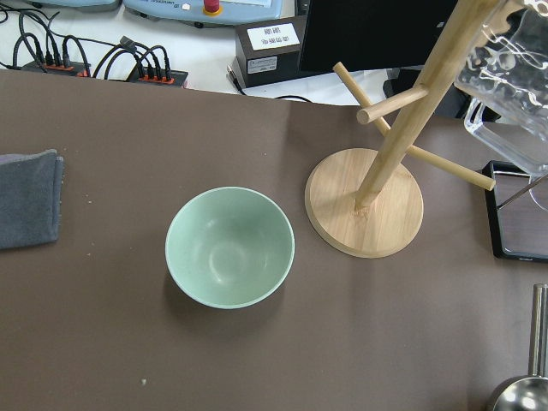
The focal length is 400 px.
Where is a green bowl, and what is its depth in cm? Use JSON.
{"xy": [231, 240], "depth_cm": 46.0}
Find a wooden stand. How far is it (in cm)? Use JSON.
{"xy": [362, 196], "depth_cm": 47.3}
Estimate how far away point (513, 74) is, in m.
0.24
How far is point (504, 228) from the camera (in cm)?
49.2
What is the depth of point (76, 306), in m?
0.43
